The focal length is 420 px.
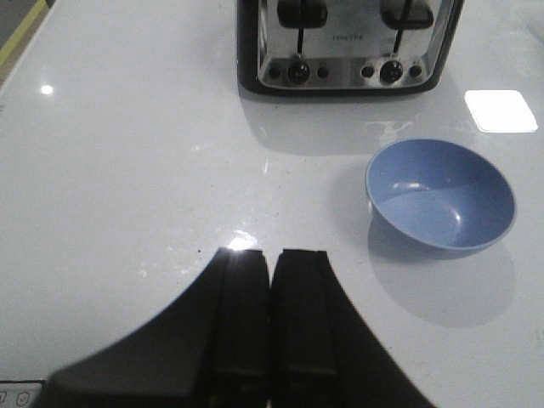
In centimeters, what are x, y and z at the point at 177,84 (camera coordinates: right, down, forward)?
(-13.1, -13.8, 57.4)

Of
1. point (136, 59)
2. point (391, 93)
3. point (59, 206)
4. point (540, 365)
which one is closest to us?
point (540, 365)

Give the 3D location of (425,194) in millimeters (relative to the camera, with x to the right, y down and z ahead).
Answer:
(164, 10, 449)

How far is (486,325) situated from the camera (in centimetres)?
36.4

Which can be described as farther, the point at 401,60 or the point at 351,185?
the point at 401,60

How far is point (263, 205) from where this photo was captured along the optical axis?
443 millimetres

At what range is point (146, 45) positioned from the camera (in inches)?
24.93

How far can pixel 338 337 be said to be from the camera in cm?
8.0

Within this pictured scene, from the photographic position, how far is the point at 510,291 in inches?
15.12

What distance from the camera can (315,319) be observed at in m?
0.09

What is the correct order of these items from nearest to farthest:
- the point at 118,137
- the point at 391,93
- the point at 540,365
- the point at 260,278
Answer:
the point at 260,278 → the point at 540,365 → the point at 118,137 → the point at 391,93

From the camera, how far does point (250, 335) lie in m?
0.08

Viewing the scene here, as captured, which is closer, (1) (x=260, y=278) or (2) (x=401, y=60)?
(1) (x=260, y=278)

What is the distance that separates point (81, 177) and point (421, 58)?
422 mm

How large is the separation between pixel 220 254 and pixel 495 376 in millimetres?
326

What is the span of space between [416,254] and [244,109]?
278mm

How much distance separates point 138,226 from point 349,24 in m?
0.32

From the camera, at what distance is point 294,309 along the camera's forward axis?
88 millimetres

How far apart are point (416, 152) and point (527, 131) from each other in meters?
0.18

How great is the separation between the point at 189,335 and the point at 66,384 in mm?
21

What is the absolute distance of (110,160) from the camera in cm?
48.2

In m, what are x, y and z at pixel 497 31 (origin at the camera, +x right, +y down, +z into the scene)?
(0.358, -0.245, 0.669)
